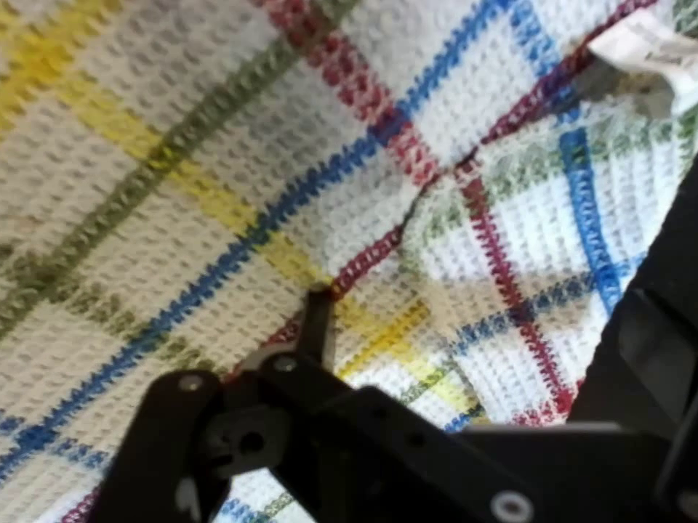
Could you tell me how far apart the white label near x=672, y=58 and the surface at x=266, y=365 really are?
roughly 0.124 m
Determine whether the surface at x=640, y=439 is positioned farther from the camera than the white label near x=672, y=58. Reply YES or NO.
NO
Give me the range from the camera to the surface at x=280, y=337.
roughly 0.158 m
How far is the surface at x=382, y=170 from where the picture was taken?
roughly 0.139 m
Judge whether the surface at x=266, y=365 lies more than 0.2 m away from the camera. Reply YES or NO.
NO
Estimate depth: the surface at x=641, y=201.
roughly 0.151 m
